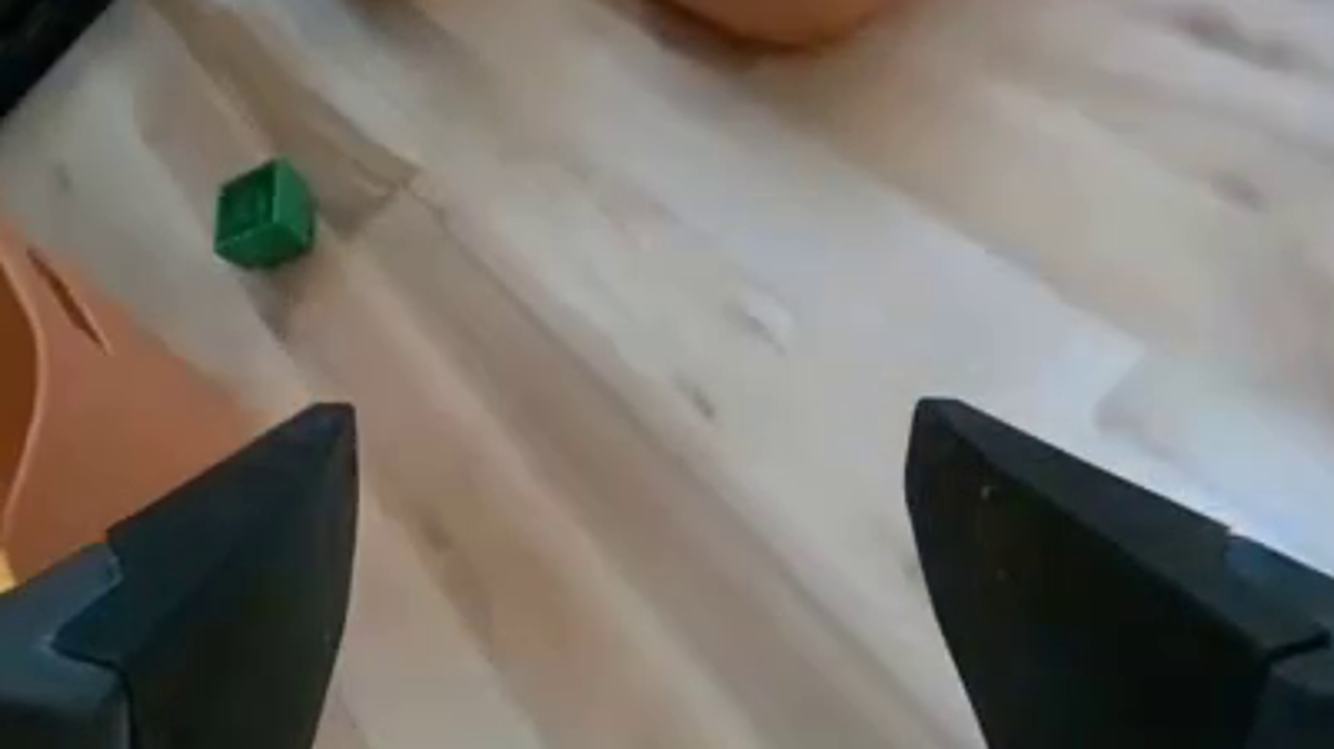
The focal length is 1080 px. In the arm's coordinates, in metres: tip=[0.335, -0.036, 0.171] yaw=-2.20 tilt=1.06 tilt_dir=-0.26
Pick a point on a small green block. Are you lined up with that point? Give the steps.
Small green block: at (264, 198)
Spot straight below the gripper: (1001, 734)
Gap right in the image ~ -0.216 m
Gap up in the image ~ 0.208 m
Image right, in the arm's axes = (cos(yaw), sin(yaw)) = (cos(-2.20), sin(-2.20)) = (-0.589, -0.808)
Image up, in the arm's axes = (-sin(yaw), cos(yaw)) = (0.808, -0.589)
Move = gap right * image right + gap up * image up = -0.216 * (-0.589, -0.808) + 0.208 * (0.808, -0.589) = (0.295, 0.052) m
Goal = tip + move = (0.335, -0.036) + (0.295, 0.052) = (0.630, 0.016) m
Length of the move = sqrt(0.295**2 + 0.052**2) = 0.300 m
Lined up (within 0.02 m)? 0.300 >= 0.02, so no
